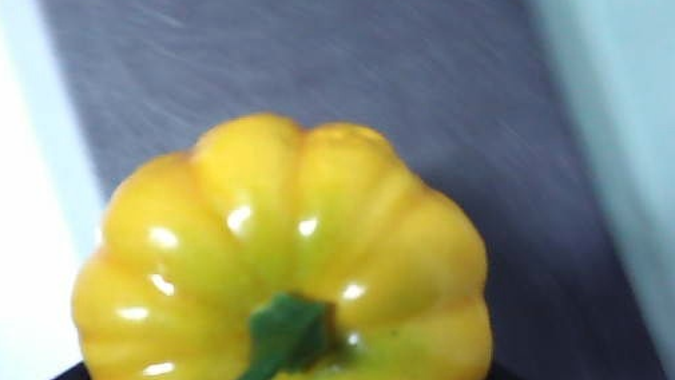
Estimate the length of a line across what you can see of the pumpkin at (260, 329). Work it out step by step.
Actual size ≈ 6.9 cm
Edge pixels: (79, 329), (488, 329)
Size in the image = 488 - 79 = 409 px
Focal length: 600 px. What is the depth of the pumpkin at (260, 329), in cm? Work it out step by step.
Depth = focal length * actual size / size in the image = 600 * 6.9 / 409 = 10.1 cm
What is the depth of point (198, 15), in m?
0.209
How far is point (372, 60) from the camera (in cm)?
20.4
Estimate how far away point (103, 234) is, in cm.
10.8
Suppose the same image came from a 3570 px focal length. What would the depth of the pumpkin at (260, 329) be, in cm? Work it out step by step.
Depth = focal length * actual size / size in the image = 3570 * 6.9 / 409 = 60.2 cm
